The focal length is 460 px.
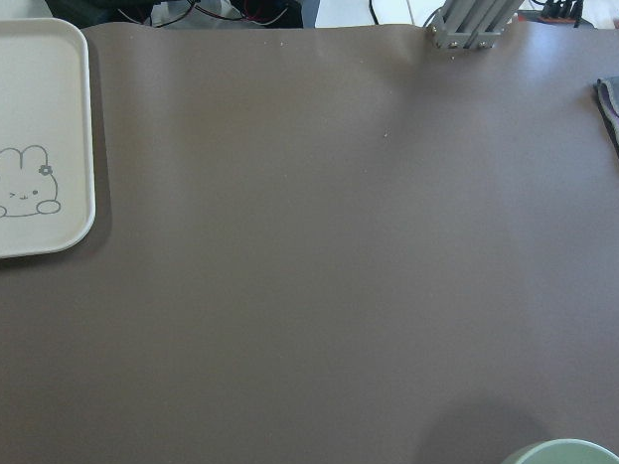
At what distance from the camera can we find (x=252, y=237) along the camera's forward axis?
0.40 m

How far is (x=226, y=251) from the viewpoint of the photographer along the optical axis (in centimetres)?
39.2

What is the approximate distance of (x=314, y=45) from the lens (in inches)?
18.44

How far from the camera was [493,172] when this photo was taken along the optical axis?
456 mm

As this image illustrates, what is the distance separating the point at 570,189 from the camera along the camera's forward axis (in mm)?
464

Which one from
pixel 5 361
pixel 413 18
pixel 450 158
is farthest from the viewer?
pixel 413 18

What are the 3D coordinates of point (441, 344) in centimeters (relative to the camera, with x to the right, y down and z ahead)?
(11.3, 9.7, 39.6)

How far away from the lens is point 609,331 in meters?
0.42

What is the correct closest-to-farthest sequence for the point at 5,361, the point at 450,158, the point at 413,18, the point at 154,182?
the point at 5,361
the point at 154,182
the point at 450,158
the point at 413,18

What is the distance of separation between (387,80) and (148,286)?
0.995 feet

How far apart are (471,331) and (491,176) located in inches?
6.10

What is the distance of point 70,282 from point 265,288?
6.07 inches

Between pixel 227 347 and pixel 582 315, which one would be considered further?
pixel 582 315

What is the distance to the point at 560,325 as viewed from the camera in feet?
1.37

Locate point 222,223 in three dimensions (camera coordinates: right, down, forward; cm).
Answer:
(-7.5, -0.8, 39.9)

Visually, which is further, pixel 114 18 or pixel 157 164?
pixel 114 18

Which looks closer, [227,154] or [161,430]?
[161,430]

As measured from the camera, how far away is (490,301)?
415 millimetres

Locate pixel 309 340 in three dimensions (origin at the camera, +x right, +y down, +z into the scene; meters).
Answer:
(0.000, 0.089, 0.381)

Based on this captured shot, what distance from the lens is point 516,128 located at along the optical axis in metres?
0.48

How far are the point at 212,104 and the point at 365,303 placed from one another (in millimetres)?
230

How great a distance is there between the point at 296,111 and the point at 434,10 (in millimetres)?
345

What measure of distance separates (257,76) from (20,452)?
36.5 cm
